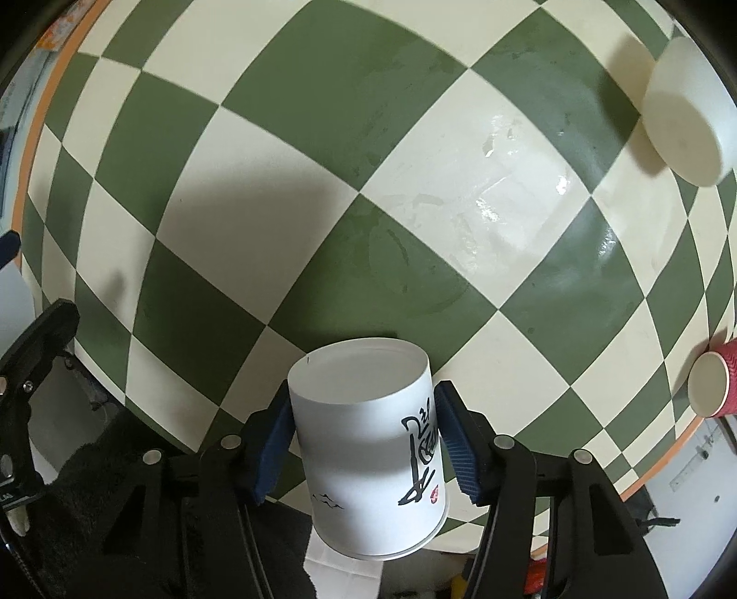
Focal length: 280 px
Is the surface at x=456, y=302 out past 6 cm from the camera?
Yes
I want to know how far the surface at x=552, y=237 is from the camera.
11.0 cm, roughly.
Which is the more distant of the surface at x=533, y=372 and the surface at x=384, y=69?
I'd go with the surface at x=533, y=372.
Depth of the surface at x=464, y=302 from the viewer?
That's 12.7 cm.
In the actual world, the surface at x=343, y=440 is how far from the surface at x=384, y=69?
Around 14.5 cm.
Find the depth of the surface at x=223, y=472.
Its depth is about 5.8 cm.
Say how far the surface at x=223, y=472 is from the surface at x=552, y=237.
Best guess: 15.6 cm.
